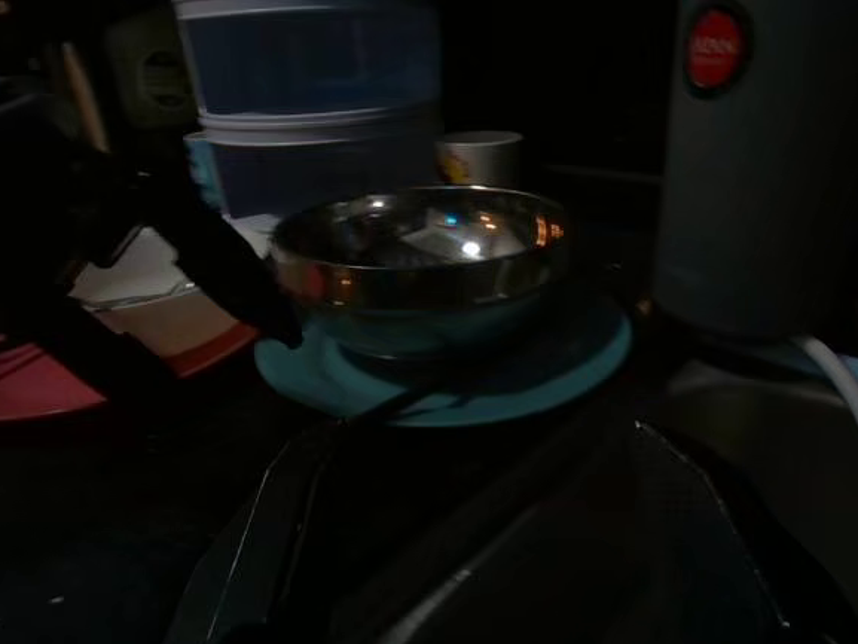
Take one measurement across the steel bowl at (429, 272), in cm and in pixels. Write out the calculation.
Actual span ≈ 15.0 cm
Opposite edges: (281, 284), (567, 262)
Span in the image = √((567 - 281)² + (284 - 262)²) = 287 px
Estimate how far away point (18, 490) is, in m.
0.265
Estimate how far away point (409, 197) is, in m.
0.394
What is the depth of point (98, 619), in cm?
20.4
